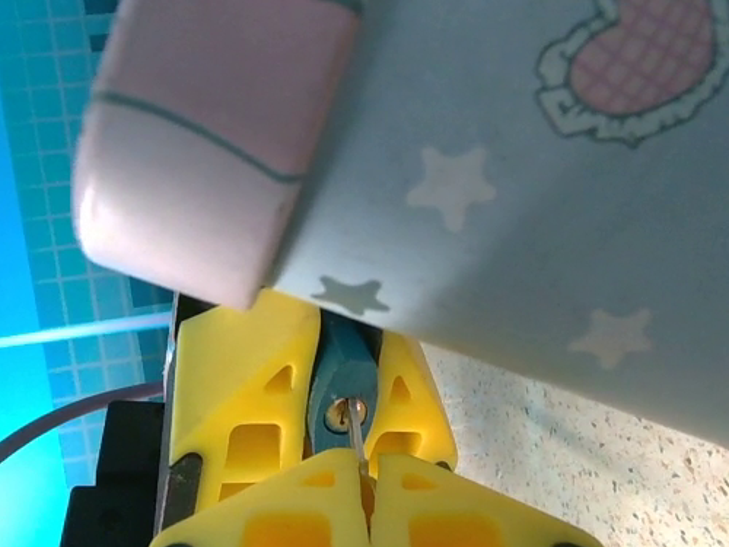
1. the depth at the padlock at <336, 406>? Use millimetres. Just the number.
107
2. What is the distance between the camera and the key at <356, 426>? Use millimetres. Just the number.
104
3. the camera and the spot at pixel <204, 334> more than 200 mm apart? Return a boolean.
false
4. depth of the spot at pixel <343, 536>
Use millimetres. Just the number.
66
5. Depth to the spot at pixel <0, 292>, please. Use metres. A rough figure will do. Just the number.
0.67
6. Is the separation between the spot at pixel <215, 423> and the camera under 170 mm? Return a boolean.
true
